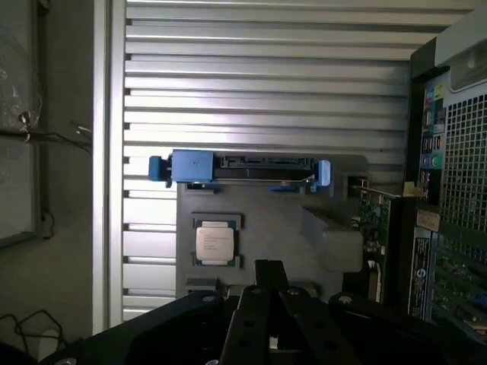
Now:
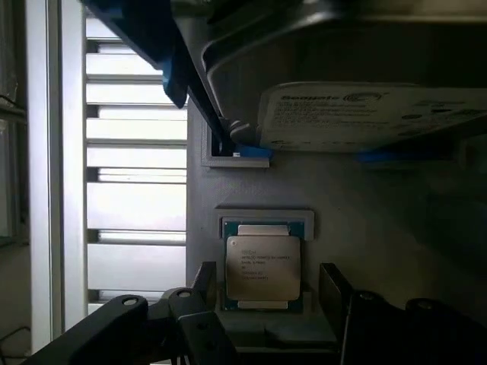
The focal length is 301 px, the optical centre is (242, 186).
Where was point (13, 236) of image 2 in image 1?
[35, 232]
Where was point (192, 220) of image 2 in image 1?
[179, 219]
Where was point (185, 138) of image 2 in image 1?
hidden
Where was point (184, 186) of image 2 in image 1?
[175, 201]
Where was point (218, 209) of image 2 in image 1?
[193, 213]
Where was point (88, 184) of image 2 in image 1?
[124, 199]
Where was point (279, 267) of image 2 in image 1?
[223, 243]
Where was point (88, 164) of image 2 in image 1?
[124, 188]
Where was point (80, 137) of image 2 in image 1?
[120, 173]
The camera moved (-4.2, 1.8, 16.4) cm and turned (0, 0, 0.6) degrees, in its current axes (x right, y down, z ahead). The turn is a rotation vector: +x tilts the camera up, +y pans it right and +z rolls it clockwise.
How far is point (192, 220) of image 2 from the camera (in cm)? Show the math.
In image 1: (179, 219)
Lens distortion: small
Without the rotation = (179, 219) rotated by (0, 0, -0.6) degrees = (179, 220)
Parallax in x = 179 - 192 = -13 px
Pixels from centre = 179 - 242 = -63 px
Depth = (focal length · move right - pixels from centre · move ahead) / parallax = (301 · (-4.2) - (-63) · 16.4) / (-13) = (-1264.2 - (-1033.2)) / (-13) = -231 / (-13) = 17.8 cm
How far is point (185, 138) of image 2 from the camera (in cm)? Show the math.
In image 1: hidden, so can't triangulate
Depth by eye ≈ 18.7 cm
